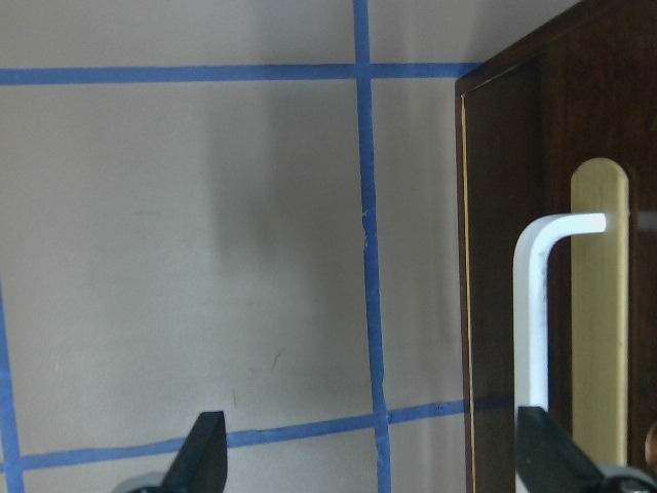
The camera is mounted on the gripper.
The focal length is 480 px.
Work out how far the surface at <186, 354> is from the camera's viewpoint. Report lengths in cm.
About 31.7 cm.
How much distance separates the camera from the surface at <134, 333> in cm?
Around 31.0 cm.
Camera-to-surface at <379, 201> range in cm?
The camera is 32.9 cm from the surface at <379, 201>.
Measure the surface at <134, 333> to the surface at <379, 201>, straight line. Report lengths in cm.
Approximately 18.4 cm.
